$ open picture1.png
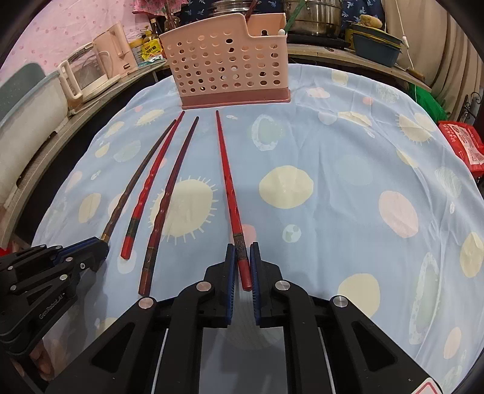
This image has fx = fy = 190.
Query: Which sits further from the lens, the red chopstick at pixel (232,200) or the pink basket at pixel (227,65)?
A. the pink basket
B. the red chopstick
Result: A
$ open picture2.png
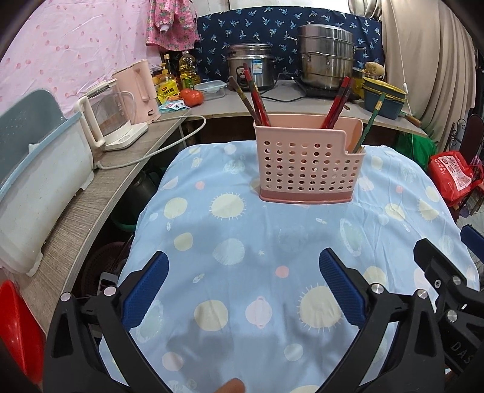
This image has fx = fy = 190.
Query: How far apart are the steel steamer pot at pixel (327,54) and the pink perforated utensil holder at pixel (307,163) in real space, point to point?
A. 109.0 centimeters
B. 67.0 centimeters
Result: B
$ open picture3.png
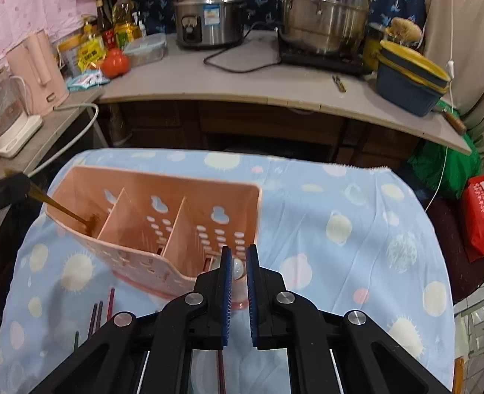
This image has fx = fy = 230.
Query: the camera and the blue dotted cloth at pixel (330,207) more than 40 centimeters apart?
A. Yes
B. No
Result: B
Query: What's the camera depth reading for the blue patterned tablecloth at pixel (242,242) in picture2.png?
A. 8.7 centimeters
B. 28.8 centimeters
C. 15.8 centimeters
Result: B
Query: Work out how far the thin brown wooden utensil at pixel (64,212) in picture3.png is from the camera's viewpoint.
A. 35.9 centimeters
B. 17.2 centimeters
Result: B
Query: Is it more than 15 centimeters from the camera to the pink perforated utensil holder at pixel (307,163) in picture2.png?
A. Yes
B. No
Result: A
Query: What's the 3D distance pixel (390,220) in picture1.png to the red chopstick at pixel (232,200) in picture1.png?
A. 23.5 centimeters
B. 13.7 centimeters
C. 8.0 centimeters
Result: B
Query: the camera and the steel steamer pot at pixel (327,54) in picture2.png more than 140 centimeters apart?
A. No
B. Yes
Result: A
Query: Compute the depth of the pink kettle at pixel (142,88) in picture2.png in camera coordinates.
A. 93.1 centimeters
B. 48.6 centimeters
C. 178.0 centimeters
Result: B
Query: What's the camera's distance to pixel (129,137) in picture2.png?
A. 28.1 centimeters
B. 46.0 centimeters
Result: B
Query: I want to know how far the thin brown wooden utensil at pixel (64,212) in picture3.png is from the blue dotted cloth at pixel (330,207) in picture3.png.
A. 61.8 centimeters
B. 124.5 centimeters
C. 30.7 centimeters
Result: C
